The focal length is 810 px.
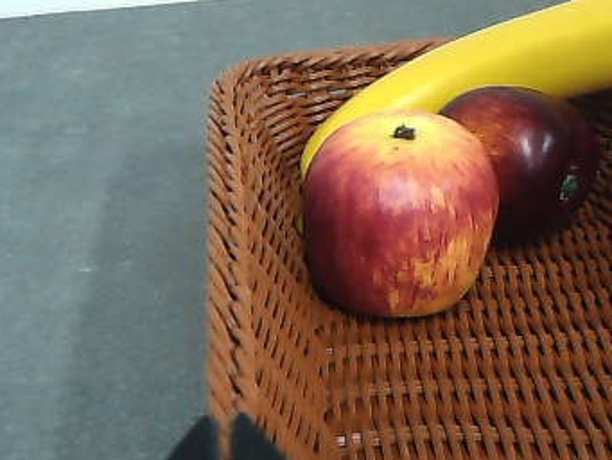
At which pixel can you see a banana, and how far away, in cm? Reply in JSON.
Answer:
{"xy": [535, 44], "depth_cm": 35.7}

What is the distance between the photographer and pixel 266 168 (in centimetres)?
35.7

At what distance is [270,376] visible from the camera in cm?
23.4

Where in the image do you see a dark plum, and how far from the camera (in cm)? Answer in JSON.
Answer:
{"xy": [530, 155], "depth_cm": 32.6}

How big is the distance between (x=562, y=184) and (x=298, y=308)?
118 mm

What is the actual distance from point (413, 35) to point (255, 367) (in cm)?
43.3

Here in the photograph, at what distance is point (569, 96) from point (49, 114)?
31.6cm

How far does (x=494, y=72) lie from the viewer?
36.1cm

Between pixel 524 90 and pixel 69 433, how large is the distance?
22.4cm

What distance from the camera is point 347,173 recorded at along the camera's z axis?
286mm

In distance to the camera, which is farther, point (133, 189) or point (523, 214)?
point (133, 189)

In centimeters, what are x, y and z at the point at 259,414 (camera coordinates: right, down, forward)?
(-1.2, 4.8, 20.9)

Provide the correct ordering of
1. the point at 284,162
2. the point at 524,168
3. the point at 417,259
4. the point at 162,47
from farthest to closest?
the point at 162,47 → the point at 284,162 → the point at 524,168 → the point at 417,259

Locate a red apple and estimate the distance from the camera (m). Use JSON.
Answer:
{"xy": [401, 212], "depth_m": 0.277}

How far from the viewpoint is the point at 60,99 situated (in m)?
0.534

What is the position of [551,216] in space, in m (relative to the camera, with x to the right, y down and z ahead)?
(0.099, -0.005, 0.343)

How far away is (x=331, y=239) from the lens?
294mm

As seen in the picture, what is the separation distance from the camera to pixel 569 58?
1.162 ft

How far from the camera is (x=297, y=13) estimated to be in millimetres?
664
